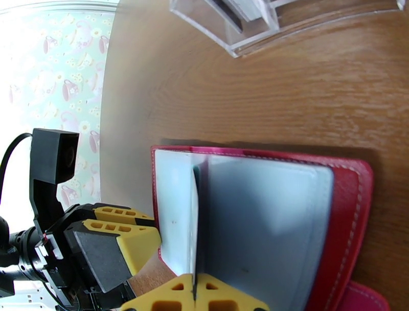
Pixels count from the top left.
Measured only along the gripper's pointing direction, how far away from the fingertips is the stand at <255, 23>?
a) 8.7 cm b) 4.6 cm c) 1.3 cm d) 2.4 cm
b
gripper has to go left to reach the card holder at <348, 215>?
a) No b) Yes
a
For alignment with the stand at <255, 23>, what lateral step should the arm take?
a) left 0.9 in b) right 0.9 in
b
